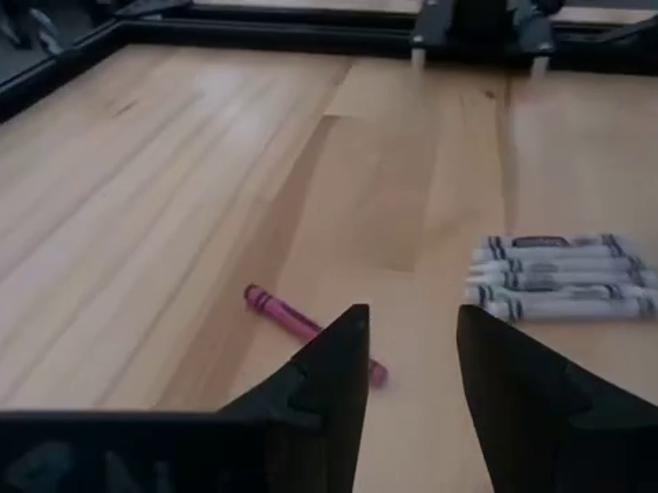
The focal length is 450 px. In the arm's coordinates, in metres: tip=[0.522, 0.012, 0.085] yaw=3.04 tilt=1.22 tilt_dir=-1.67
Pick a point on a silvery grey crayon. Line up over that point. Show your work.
Silvery grey crayon: at (543, 281)
Spot straight below the gripper: (407, 469)
Offset right in the picture: about 0.068 m
Offset up in the picture: about 0.082 m
Picture right, in the arm's axes = (cos(yaw), sin(yaw)) = (cos(3.04), sin(3.04)) = (-0.995, 0.101)
Picture up, in the arm's axes = (-sin(yaw), cos(yaw)) = (-0.101, -0.995)
Move = offset right * picture right + offset up * picture up = 0.068 * (-0.995, 0.101) + 0.082 * (-0.101, -0.995) = (-0.076, -0.075) m
New position = tip + move = (0.522, 0.012) + (-0.076, -0.075) = (0.446, -0.063) m
Distance to move = sqrt((-0.076)^2 + (-0.075)^2) = 0.107 m
Lined up already (within 0.02 m)? 0.107 >= 0.02, so no
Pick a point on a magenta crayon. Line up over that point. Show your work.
Magenta crayon: at (269, 306)
Spot straight below the gripper: (407, 469)
Offset right in the picture: about -0.062 m
Offset up in the picture: about 0.071 m
Picture right, in the arm's axes = (cos(yaw), sin(yaw)) = (cos(3.04), sin(3.04)) = (-0.995, 0.101)
Picture up, in the arm's axes = (-sin(yaw), cos(yaw)) = (-0.101, -0.995)
Move = offset right * picture right + offset up * picture up = -0.062 * (-0.995, 0.101) + 0.071 * (-0.101, -0.995) = (0.055, -0.077) m
New position = tip + move = (0.522, 0.012) + (0.055, -0.077) = (0.577, -0.065) m
Distance to move = sqrt(0.055^2 + (-0.077)^2) = 0.095 m
Lined up already (within 0.02 m)? 0.095 >= 0.02, so no
